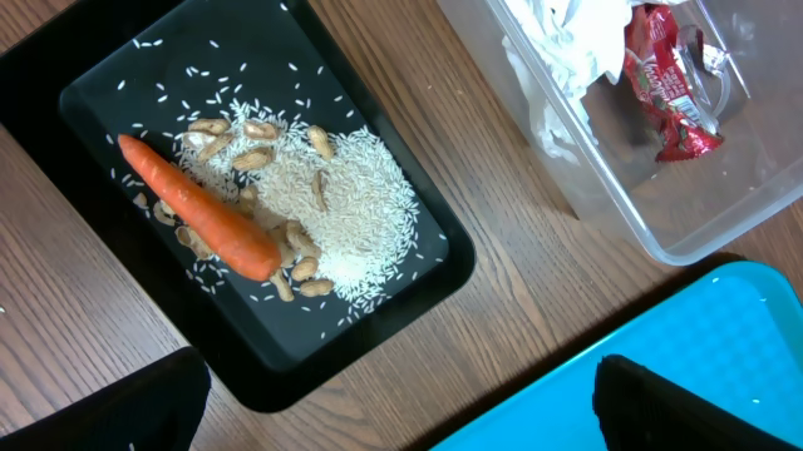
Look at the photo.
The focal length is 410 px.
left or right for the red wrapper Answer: I'm going with right.
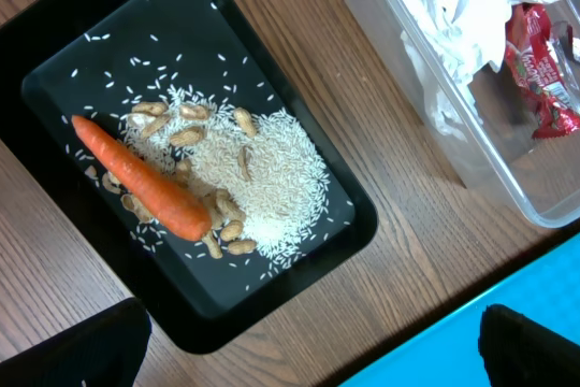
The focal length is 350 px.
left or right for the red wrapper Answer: I'm going with right.
